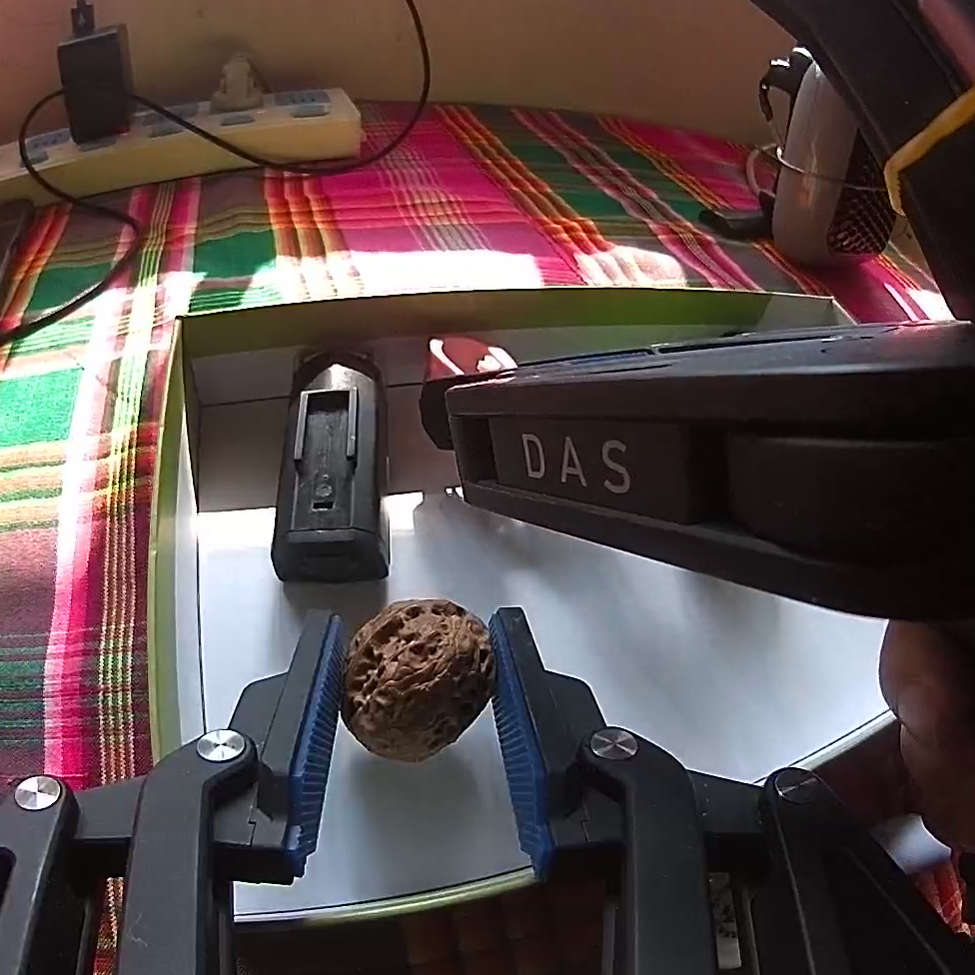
- Should the operator aim the camera further right or left to frame the black battery-like block at (332, 533) in the middle?
- left
- Which way should the camera turn, right or left, for the shallow green-rimmed box at (742, 682) to leave the frame before whatever is at the centre of the current view does?
- left
